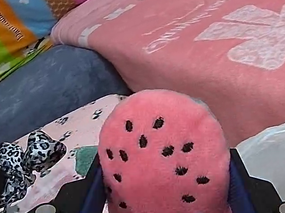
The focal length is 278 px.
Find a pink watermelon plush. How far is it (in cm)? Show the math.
Location: (165, 173)
Edge pixels: (103, 176), (228, 171)
Apparent span = sqrt((228 - 103)**2 + (176 - 171)**2) = 125 px
Physical span ~ 4.9 cm
Distance = focal length * physical span / apparent span = 278 * 4.9 / 125 = 10.9 cm
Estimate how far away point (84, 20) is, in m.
1.013
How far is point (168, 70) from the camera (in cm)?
55.6
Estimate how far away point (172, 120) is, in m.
0.104
